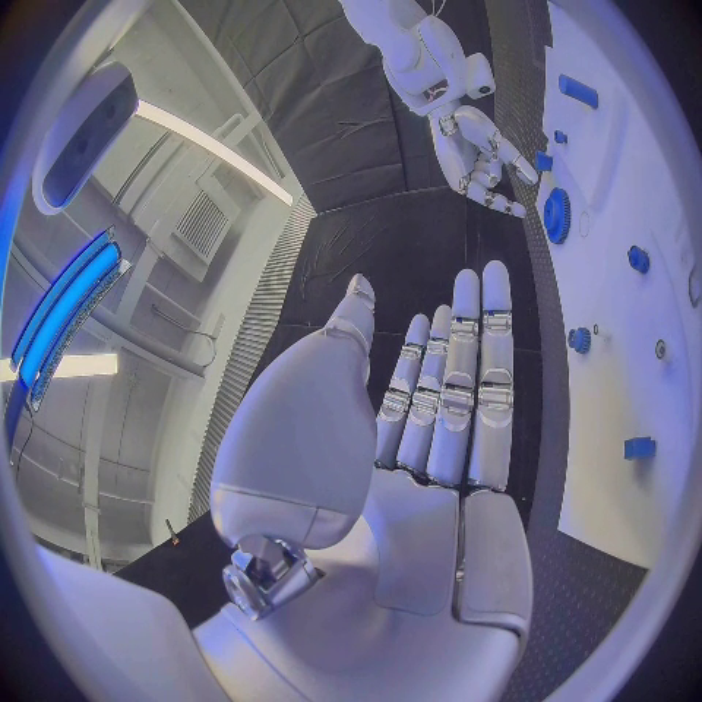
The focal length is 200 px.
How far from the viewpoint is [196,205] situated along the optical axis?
1.358 m

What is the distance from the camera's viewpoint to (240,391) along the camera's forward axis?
1.184 meters

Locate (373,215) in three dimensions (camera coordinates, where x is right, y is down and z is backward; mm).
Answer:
(114, -646, -1051)

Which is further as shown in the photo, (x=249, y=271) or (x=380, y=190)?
(x=249, y=271)

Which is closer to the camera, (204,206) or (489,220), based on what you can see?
(489,220)

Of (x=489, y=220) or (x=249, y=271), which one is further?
(x=249, y=271)

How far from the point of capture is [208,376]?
1417 mm

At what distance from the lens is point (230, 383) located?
4.121 ft

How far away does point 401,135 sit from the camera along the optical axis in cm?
79.7

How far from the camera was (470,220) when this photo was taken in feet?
2.608

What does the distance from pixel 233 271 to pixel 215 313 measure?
387mm

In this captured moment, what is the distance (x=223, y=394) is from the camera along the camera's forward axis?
1.261 meters

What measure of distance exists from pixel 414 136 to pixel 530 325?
0.933 m

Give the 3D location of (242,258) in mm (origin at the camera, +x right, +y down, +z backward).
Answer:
(-1136, -775, -1734)

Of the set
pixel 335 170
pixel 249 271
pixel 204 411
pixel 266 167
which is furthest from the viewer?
pixel 266 167

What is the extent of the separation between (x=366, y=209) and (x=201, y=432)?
69.99 inches

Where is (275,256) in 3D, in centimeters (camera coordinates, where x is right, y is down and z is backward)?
(-61.5, -60.9, -141.3)

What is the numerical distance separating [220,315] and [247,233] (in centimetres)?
83.1

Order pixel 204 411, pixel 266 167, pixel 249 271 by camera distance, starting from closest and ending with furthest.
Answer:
pixel 204 411, pixel 249 271, pixel 266 167

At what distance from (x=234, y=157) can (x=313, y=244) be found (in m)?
0.879

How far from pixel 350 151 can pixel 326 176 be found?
0.698 ft

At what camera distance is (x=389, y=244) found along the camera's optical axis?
938mm

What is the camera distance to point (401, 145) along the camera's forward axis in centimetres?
84.4
